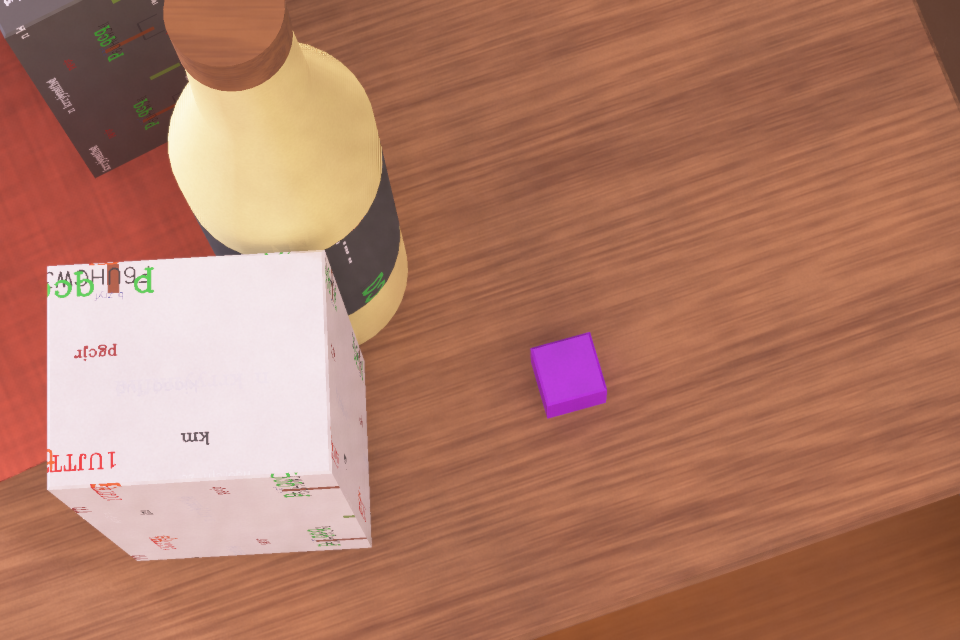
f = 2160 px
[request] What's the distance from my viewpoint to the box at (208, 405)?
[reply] 23.8 inches.
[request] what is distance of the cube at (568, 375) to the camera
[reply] 28.4 inches.
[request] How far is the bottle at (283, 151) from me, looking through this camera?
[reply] 22.9 inches.
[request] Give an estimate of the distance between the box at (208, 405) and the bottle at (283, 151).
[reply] 3.0 inches.
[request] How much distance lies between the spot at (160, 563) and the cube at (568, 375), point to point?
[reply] 6.0 inches.
